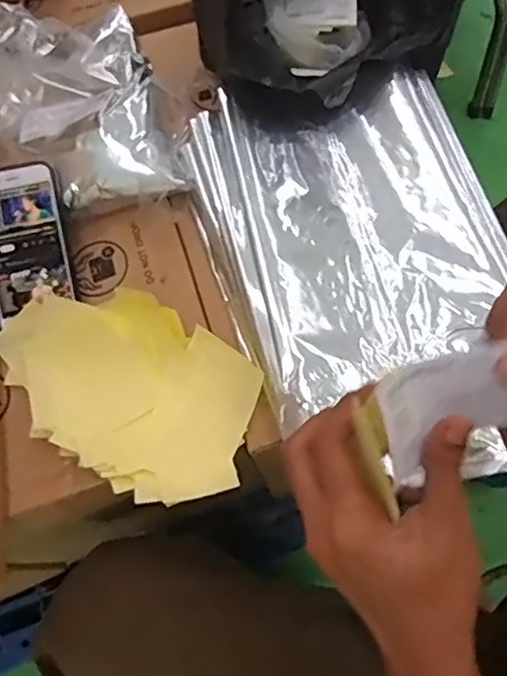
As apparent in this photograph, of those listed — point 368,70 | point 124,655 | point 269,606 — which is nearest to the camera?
point 124,655

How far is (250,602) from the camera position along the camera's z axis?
456mm

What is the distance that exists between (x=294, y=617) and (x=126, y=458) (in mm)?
173

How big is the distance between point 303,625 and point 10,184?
1.367 feet

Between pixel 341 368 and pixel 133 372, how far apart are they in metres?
0.160

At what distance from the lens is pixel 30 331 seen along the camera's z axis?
48.9 centimetres

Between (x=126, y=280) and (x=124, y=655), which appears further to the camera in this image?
(x=126, y=280)

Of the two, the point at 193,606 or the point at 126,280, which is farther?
the point at 126,280

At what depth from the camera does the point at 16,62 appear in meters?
0.544

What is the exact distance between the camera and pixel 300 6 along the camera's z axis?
0.504 m

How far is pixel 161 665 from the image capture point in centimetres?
40.6

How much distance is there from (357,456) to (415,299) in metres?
0.190

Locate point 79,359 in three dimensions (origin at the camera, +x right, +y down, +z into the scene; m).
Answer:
(-0.133, 0.015, 0.474)

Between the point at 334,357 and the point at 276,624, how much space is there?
0.652ft

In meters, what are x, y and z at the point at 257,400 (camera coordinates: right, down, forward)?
(0.004, 0.047, 0.462)

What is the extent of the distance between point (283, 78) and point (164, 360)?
25.4 cm

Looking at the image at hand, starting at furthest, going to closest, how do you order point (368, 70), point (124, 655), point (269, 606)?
1. point (368, 70)
2. point (269, 606)
3. point (124, 655)

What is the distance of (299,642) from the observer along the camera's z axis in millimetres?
447

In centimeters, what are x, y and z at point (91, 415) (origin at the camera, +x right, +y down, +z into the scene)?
(-11.9, 5.6, 45.6)

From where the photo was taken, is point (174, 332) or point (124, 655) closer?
point (124, 655)

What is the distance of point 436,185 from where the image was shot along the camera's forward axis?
482 mm

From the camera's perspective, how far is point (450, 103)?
1.117 meters

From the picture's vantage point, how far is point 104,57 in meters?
0.538
